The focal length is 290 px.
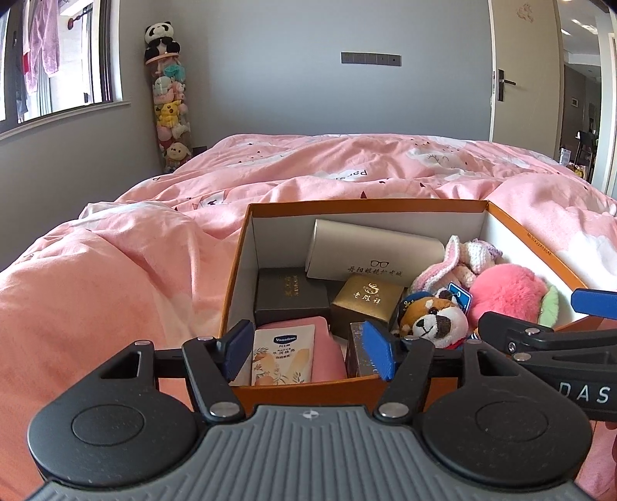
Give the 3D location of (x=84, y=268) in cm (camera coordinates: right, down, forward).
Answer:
(-20.4, 0.9, 20.1)

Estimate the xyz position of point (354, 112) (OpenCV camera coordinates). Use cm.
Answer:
(31.4, -103.6, 184.6)

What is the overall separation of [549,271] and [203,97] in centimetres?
228.9

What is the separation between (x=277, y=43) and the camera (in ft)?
5.29

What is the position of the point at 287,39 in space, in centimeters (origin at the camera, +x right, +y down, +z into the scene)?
(-16.0, -153.8, 159.4)

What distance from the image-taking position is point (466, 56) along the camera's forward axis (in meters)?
1.48

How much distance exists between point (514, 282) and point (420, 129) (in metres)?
2.00

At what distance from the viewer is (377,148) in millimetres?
772

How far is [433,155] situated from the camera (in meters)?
0.76

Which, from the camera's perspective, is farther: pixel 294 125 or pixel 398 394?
pixel 294 125

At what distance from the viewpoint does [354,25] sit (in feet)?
4.93

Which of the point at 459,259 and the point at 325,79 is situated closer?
the point at 459,259

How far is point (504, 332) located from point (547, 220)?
0.28m

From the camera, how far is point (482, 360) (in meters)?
0.08

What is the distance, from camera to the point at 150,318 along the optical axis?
23.9cm

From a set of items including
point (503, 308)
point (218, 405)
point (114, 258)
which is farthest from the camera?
point (114, 258)

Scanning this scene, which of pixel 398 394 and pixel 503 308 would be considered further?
pixel 503 308

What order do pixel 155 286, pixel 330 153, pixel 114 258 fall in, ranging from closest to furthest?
pixel 114 258 < pixel 155 286 < pixel 330 153

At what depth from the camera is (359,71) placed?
168.5cm

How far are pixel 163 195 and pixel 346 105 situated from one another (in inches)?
64.59

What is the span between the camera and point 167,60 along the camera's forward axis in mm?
1516

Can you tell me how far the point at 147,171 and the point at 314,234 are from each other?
1.97 m

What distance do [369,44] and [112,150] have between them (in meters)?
1.83
